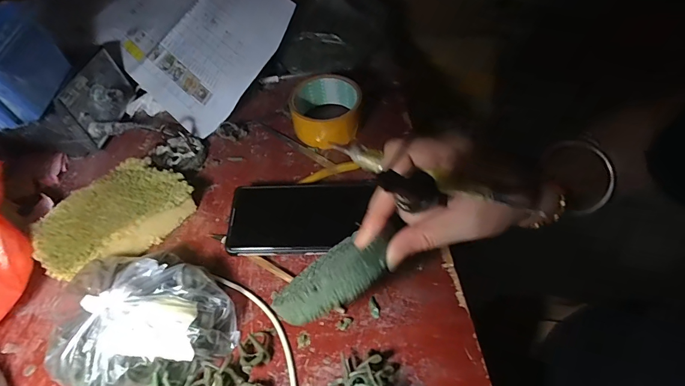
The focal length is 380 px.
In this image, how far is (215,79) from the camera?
1.643ft

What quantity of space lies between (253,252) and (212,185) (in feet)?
0.399

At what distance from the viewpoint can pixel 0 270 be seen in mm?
314

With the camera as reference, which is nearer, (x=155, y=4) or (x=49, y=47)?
(x=49, y=47)

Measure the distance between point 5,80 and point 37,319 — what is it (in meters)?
0.224

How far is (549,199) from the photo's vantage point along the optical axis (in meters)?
0.286

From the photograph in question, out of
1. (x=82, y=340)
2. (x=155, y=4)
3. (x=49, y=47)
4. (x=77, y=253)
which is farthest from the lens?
(x=155, y=4)

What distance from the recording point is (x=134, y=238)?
37.0 cm

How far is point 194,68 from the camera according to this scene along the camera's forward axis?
20.16 inches

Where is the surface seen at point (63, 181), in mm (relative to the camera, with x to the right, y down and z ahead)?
(-335, -14, 456)

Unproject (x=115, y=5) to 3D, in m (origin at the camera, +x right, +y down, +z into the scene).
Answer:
(-0.350, -0.289, 0.584)

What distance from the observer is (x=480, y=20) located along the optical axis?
29.86 inches

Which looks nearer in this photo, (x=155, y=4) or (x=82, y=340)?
(x=82, y=340)

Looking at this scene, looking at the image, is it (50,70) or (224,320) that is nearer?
(224,320)

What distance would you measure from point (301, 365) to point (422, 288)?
0.398 ft

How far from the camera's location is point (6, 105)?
373 mm

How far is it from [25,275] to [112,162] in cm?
17.8

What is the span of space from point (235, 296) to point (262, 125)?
0.794ft

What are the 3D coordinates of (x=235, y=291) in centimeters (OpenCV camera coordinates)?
(-9.7, 8.9, 34.4)

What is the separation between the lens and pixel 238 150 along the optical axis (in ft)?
1.554

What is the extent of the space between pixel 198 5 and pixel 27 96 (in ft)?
0.817

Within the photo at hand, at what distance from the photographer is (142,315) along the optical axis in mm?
284

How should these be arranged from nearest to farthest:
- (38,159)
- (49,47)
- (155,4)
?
(49,47)
(38,159)
(155,4)
